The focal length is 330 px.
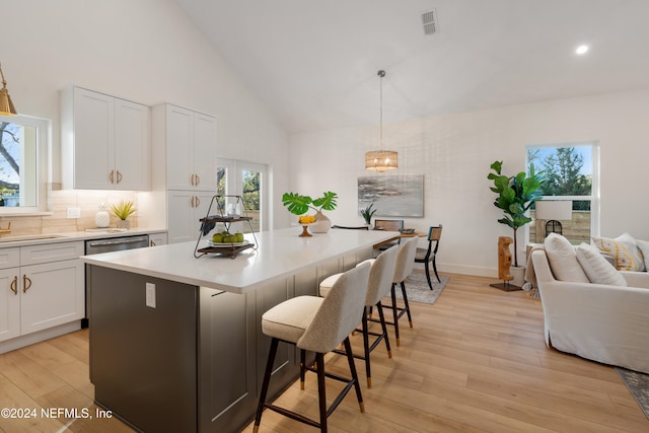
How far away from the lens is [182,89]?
4605 mm

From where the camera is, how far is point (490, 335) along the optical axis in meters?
3.01

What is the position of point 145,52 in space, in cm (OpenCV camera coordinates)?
(-229, -210, 416)

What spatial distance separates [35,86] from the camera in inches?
129

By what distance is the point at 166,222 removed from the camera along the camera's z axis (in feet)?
12.9

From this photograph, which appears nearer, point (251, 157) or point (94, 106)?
point (94, 106)

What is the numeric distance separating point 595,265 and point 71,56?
5389 mm

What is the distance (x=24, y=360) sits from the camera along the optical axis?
256 centimetres

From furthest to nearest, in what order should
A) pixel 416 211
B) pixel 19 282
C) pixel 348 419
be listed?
pixel 416 211
pixel 19 282
pixel 348 419

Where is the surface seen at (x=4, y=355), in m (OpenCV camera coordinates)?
(-2.60, 1.13, 2.65)

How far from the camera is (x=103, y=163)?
3549 millimetres

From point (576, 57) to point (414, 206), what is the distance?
115 inches

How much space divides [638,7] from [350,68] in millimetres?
3196

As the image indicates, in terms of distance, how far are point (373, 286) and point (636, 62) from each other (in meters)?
4.53

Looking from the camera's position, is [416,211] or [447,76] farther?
[416,211]

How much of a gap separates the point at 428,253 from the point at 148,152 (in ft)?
12.8

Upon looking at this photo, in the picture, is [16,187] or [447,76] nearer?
[16,187]

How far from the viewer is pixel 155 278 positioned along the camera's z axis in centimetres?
164

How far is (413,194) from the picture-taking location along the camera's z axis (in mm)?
5770

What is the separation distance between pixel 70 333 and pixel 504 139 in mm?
6064

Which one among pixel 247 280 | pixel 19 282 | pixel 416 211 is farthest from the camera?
pixel 416 211

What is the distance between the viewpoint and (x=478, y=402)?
2.01 m

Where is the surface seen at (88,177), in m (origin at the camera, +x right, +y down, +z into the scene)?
(-2.48, -0.40, 3.42)
